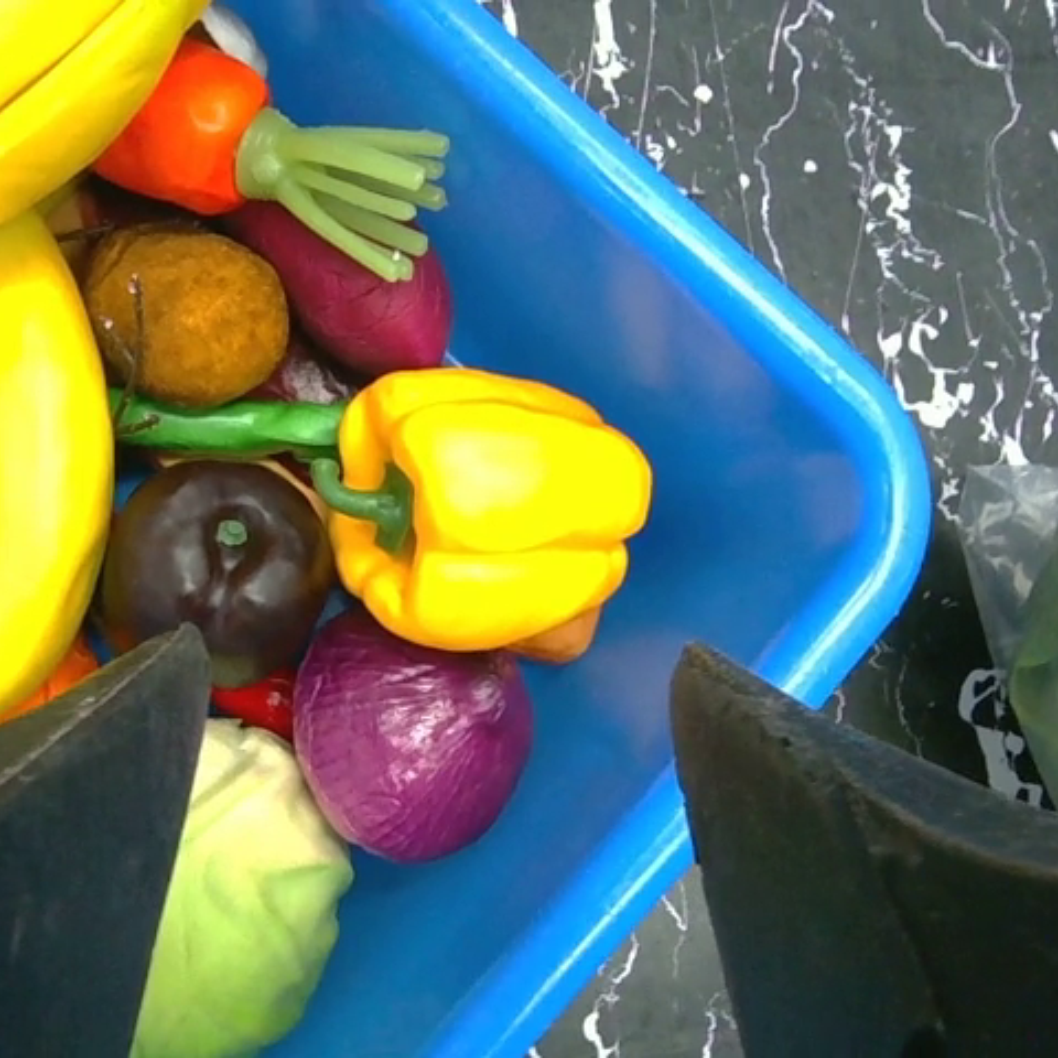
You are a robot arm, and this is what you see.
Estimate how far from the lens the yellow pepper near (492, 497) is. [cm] approximately 23.5cm
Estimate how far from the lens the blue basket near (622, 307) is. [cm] approximately 24.3cm
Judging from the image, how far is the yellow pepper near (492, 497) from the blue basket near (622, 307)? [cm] approximately 6.0cm
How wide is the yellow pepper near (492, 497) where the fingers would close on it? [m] approximately 0.084m
